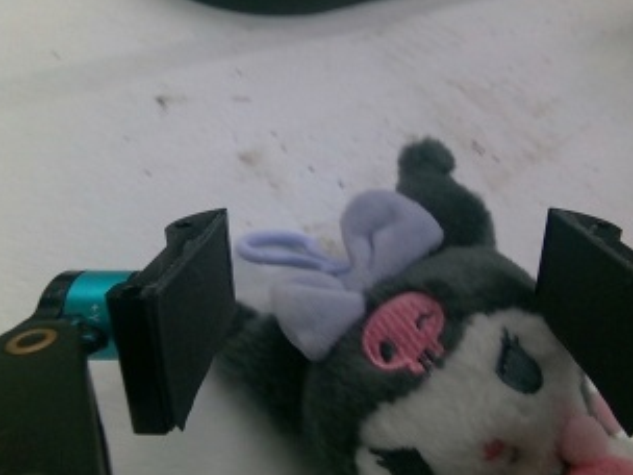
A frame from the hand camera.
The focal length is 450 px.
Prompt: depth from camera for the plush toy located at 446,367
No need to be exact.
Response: 4 inches.

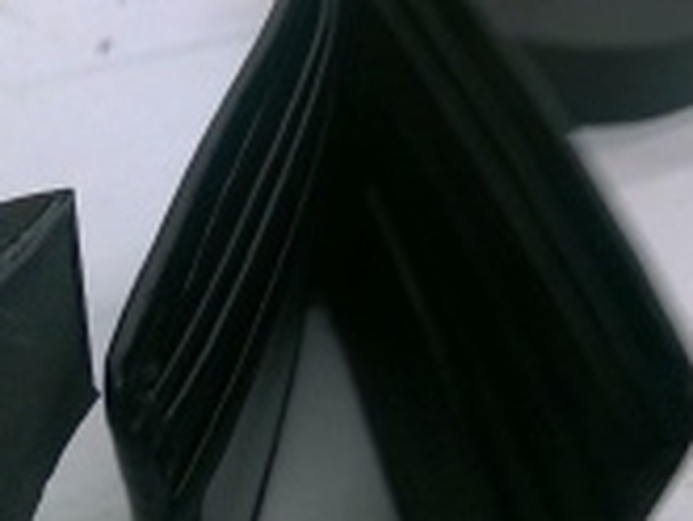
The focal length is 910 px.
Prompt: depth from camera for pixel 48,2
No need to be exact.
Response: 13 inches.

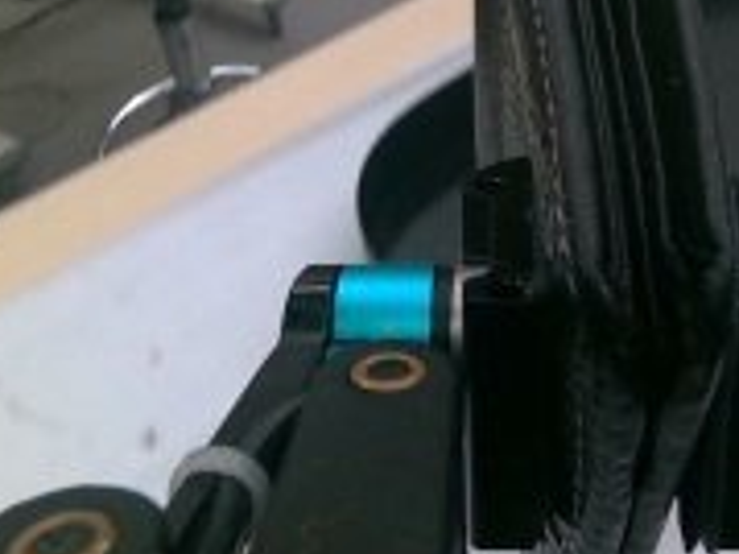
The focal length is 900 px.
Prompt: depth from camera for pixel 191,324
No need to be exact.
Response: 12 inches.

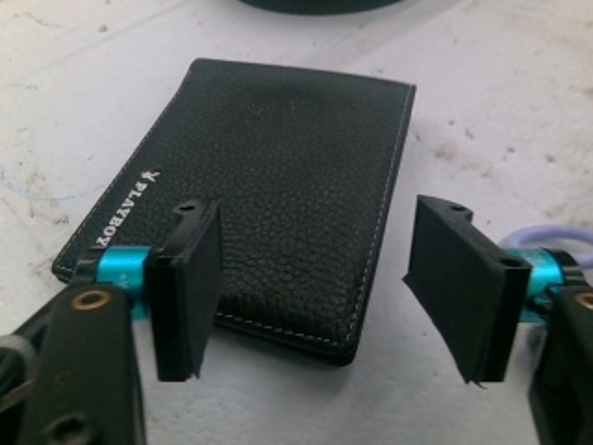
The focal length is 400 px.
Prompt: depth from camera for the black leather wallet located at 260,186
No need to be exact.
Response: 5 inches.

